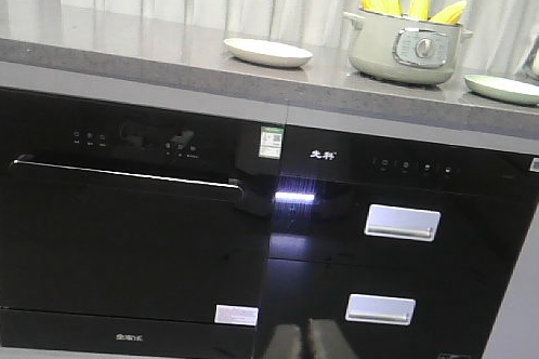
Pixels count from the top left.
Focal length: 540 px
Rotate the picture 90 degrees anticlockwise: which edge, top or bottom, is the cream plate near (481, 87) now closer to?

Top.

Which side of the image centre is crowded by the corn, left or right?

Right.

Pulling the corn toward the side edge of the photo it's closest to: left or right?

Right.

